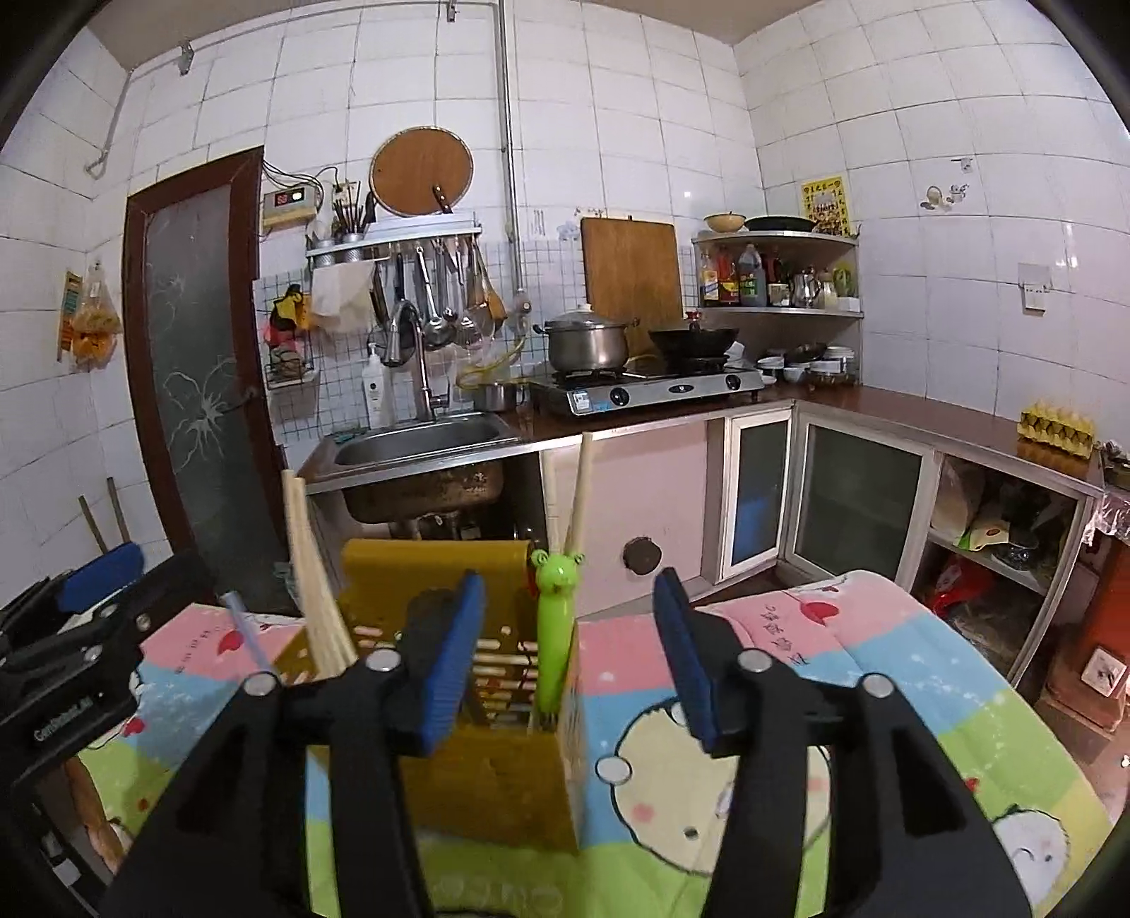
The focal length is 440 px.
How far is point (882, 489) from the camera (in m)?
1.054
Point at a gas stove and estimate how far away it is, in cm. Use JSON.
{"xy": [594, 393], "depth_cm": 114.6}
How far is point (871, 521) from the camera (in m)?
1.114
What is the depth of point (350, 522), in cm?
120.1
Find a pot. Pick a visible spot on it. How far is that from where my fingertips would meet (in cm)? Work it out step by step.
Where the fingertips would meet: pixel (570, 583), depth ≈ 12.9 cm
Pot: pixel (586, 342), depth ≈ 121.2 cm
Forward = object depth − fingertip depth = 121.2 − 12.9 = 108.3 cm
Right of the fingertips ≈ 5.6 cm
Down from the fingertips ≈ -38.2 cm
Total distance = √(forward² + right² + down²) = √(108.3² + 5.6² + (-38.2)²) = 115.0 cm
